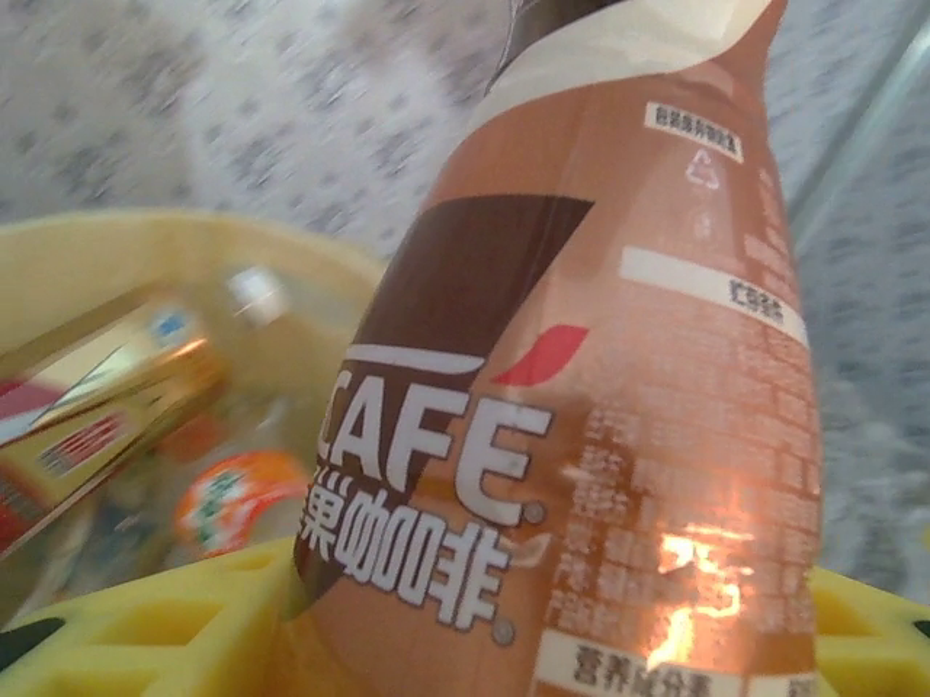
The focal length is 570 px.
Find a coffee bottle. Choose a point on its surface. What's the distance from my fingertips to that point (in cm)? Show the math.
Where the fingertips would meet: at (480, 563), depth ≈ 9.3 cm
Coffee bottle: at (611, 363), depth ≈ 5.1 cm
Ahead = object depth − fingertip depth = 5.1 − 9.3 = -4.2 cm
Right of the fingertips ≈ 1.1 cm
Down from the fingertips ≈ -3.4 cm
Distance = √(ahead² + right² + down²) = √((-4.2)² + 1.1² + (-3.4)²) = 5.5 cm
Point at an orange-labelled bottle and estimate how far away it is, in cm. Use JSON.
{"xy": [233, 501], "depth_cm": 23.1}
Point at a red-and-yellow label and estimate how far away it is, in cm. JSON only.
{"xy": [102, 421], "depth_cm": 24.3}
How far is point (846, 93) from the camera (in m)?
0.684
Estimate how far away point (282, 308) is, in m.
0.321
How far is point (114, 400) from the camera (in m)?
0.244
